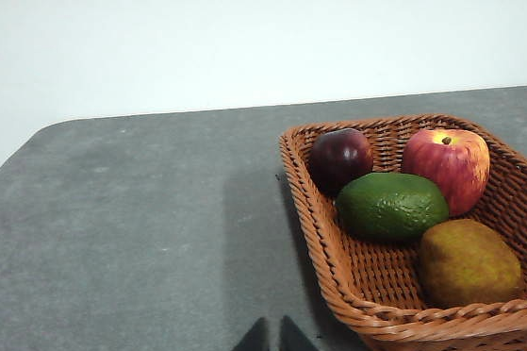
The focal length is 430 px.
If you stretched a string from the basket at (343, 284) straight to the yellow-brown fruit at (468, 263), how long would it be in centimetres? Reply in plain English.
I get 9 centimeters.
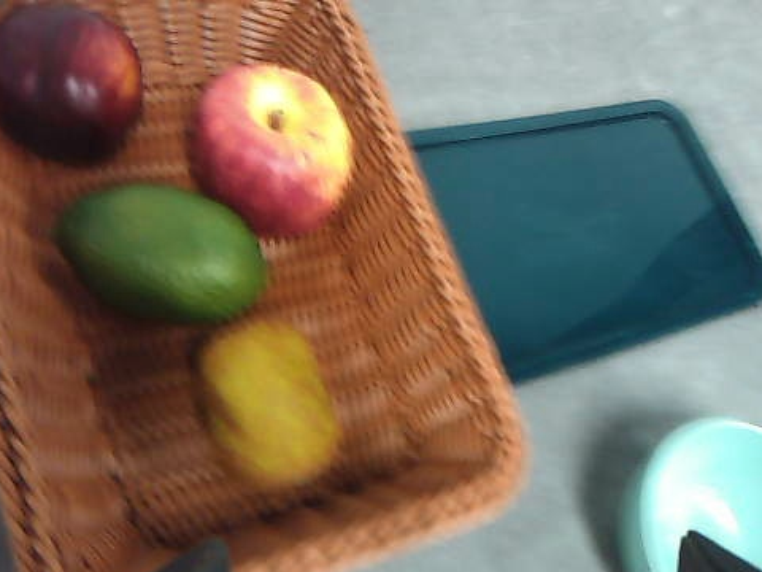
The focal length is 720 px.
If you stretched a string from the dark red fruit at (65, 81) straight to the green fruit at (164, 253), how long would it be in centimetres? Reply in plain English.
I get 9 centimeters.
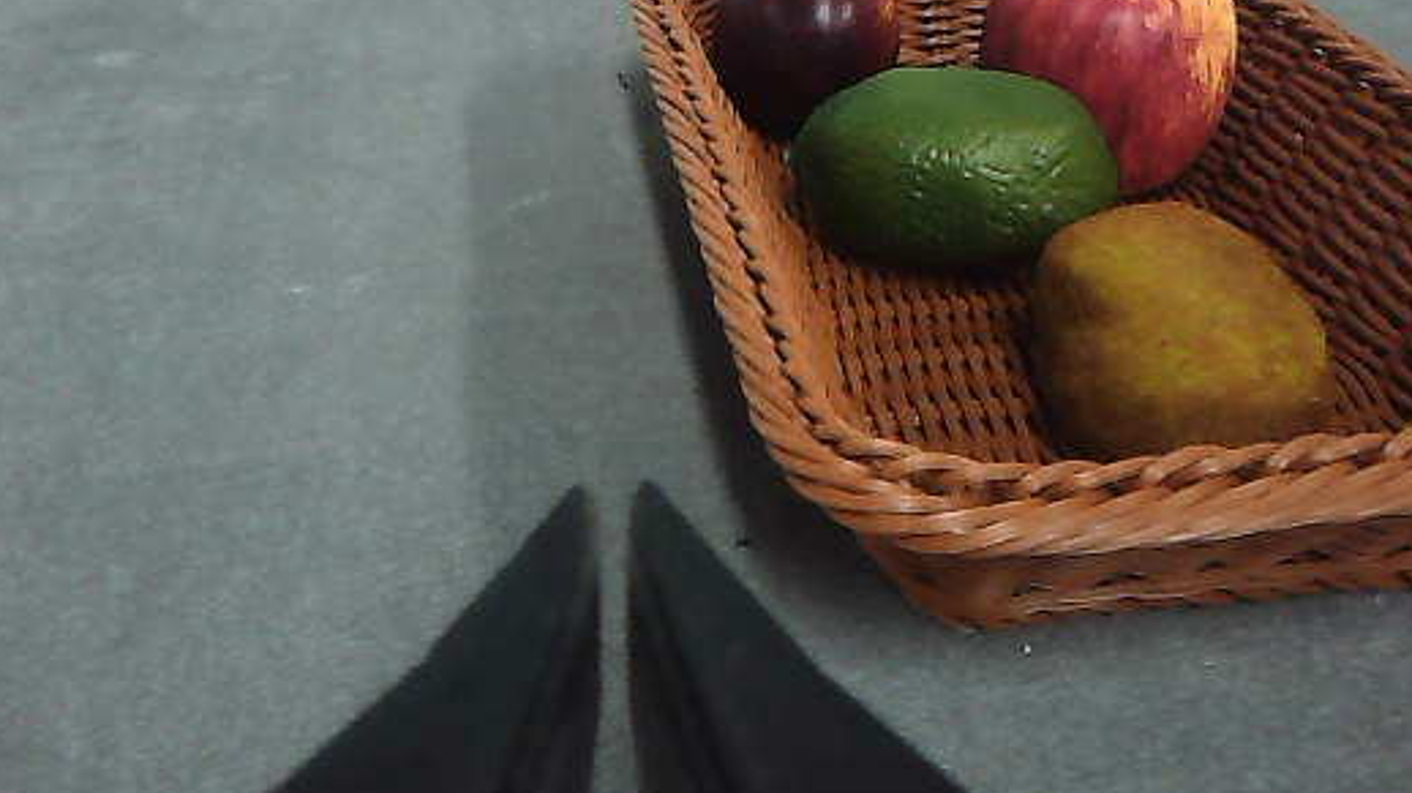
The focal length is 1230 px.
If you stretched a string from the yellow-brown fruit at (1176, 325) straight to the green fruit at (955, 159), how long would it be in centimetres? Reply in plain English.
I get 8 centimeters.
